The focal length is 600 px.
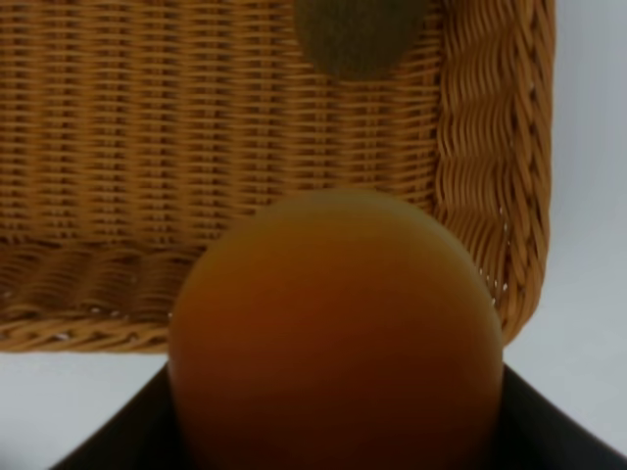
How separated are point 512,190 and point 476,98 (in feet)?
0.143

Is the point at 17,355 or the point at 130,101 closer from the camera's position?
the point at 130,101

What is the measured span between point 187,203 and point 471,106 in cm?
13.1

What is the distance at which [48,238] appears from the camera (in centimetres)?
27.7

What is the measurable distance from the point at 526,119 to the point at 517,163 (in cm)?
1.5

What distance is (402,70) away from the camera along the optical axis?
0.875ft

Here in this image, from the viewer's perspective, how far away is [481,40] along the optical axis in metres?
0.237

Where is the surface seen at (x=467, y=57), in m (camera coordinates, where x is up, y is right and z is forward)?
(0.074, 0.062, 0.246)

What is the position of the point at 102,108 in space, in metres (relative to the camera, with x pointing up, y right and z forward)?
(0.058, -0.096, 0.270)

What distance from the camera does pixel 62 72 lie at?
26.7 cm

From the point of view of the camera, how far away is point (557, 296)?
0.975 ft

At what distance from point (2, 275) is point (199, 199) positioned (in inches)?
3.48

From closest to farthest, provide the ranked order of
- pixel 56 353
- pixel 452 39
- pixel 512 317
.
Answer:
pixel 512 317
pixel 452 39
pixel 56 353

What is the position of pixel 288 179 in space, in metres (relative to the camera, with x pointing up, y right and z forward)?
(0.026, -0.013, 0.272)

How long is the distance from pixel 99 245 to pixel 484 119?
179 millimetres

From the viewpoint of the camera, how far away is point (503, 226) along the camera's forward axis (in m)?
0.225

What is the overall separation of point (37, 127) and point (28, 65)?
2.8cm

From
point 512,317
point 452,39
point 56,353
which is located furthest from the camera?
point 56,353

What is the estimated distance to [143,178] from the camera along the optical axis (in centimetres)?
27.3

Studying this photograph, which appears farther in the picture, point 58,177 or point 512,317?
point 58,177

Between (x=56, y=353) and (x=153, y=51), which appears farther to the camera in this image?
(x=56, y=353)

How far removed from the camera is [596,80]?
0.947ft

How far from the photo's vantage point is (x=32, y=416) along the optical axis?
314 millimetres
